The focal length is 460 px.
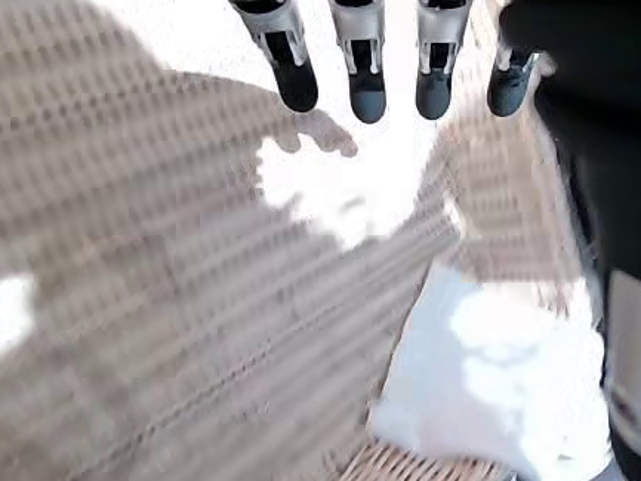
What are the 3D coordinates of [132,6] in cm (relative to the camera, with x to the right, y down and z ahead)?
(-7.7, -9.7, 20.2)

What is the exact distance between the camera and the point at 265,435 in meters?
0.233

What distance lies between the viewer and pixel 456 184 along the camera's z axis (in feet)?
0.962

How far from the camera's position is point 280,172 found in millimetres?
235

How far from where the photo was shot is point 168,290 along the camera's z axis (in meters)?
0.210

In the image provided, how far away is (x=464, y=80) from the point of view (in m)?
0.266

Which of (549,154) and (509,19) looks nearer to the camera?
(509,19)

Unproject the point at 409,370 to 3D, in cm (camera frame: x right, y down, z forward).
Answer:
(5.5, 8.0, 27.8)

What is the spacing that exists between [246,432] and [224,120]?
0.487ft

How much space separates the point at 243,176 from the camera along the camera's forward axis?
0.226m

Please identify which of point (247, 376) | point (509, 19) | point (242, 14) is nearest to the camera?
point (509, 19)

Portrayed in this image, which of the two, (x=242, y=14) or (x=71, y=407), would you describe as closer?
(x=242, y=14)

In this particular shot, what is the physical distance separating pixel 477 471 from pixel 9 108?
0.263 metres

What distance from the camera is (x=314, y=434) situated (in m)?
0.247

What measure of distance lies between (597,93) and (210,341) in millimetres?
196

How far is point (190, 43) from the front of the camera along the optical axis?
21.3 cm

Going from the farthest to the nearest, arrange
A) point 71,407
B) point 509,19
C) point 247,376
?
point 247,376 > point 71,407 > point 509,19

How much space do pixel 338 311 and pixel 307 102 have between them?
12.6cm

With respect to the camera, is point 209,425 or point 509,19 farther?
point 209,425

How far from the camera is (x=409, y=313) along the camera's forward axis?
27.8 centimetres

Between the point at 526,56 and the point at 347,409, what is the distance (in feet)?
0.652

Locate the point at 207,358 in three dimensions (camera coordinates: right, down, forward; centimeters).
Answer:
(-5.0, 5.4, 21.9)

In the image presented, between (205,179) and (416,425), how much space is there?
18.3cm
